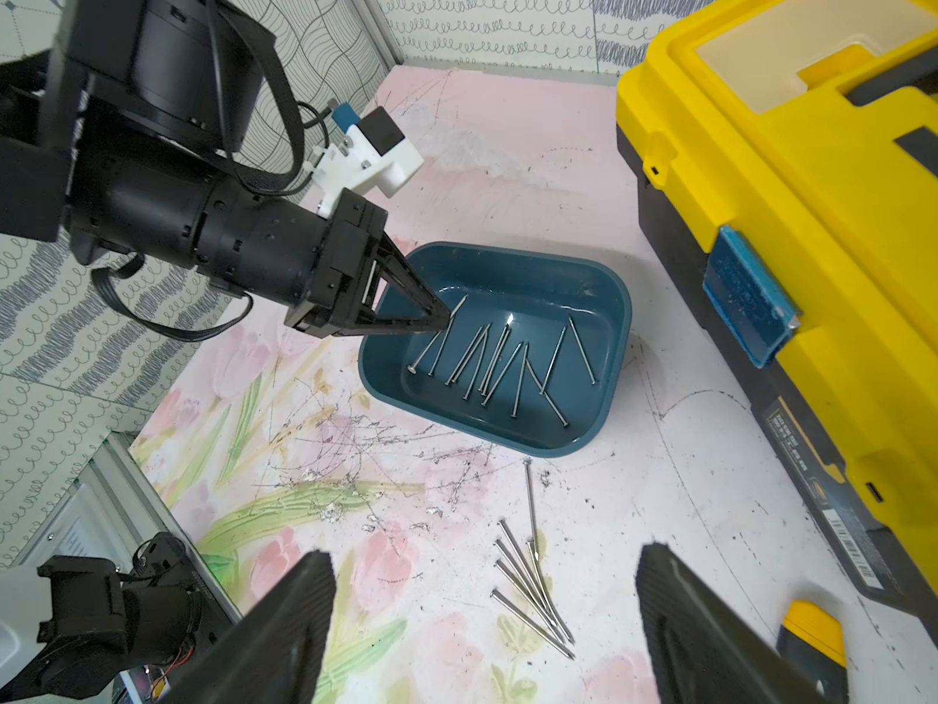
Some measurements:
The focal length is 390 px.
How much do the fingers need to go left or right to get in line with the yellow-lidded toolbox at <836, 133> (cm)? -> Right 17.4 centimetres.
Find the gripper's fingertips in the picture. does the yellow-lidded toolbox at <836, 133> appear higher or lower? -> Higher.
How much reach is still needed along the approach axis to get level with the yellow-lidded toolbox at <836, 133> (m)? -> ~0.157 metres.
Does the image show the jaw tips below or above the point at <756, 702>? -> Above.
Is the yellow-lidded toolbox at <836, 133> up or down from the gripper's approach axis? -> Up.
